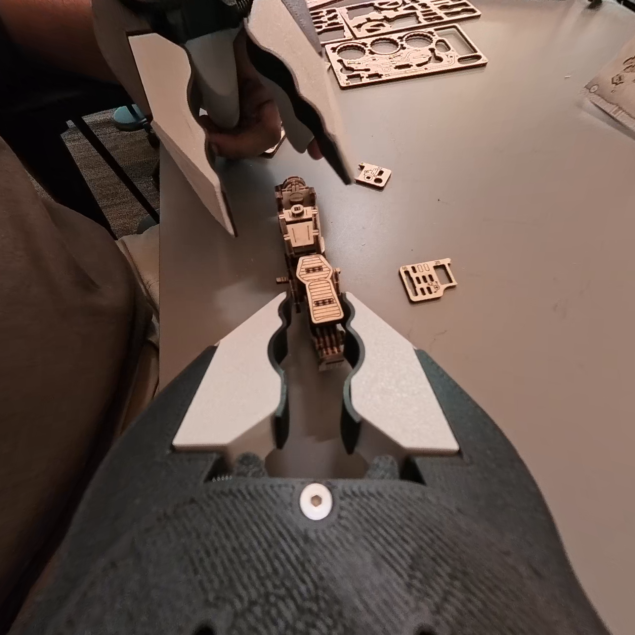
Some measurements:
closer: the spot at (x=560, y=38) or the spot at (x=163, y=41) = spot at (x=163, y=41)
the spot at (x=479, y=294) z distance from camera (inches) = 7
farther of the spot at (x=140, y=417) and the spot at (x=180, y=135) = spot at (x=180, y=135)
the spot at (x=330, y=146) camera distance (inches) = 6
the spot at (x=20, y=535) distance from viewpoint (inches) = 6
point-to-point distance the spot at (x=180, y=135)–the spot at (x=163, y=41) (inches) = 2
